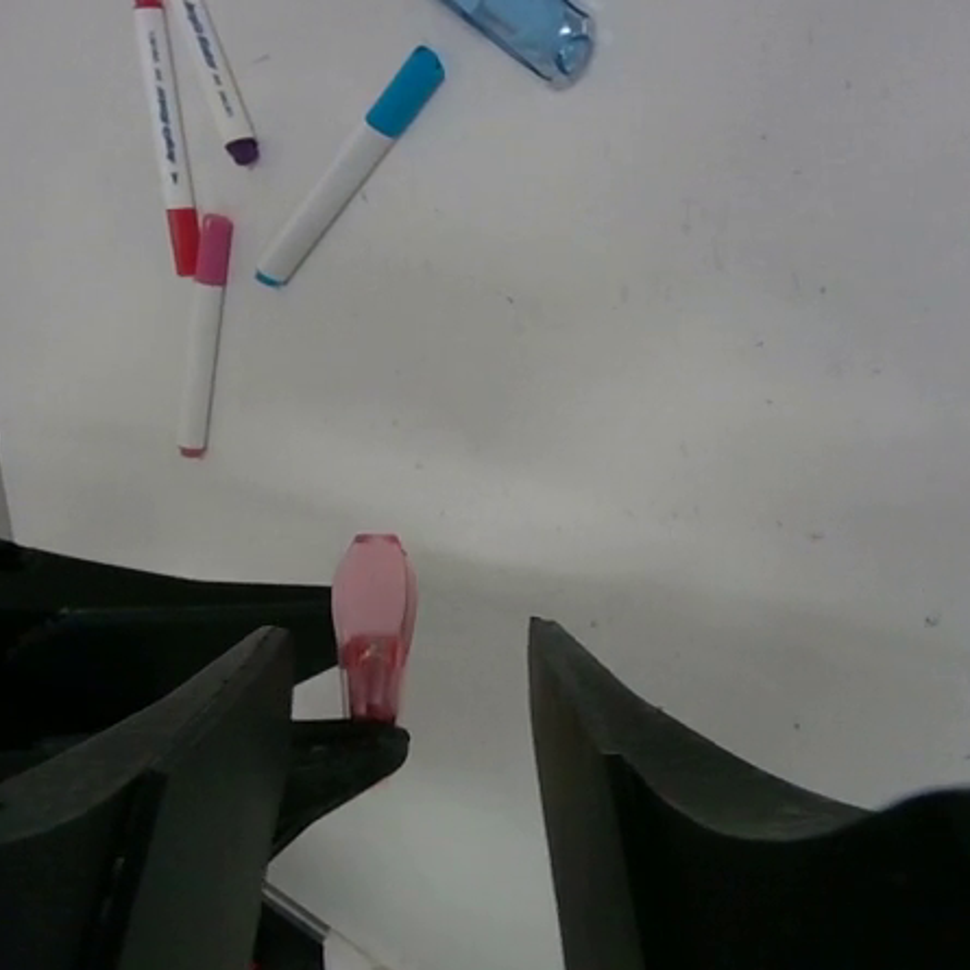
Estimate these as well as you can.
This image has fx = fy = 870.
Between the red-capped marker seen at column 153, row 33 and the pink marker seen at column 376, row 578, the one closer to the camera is the pink marker.
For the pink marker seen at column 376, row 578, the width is 1.3cm.
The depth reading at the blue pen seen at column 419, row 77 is 28.1cm.
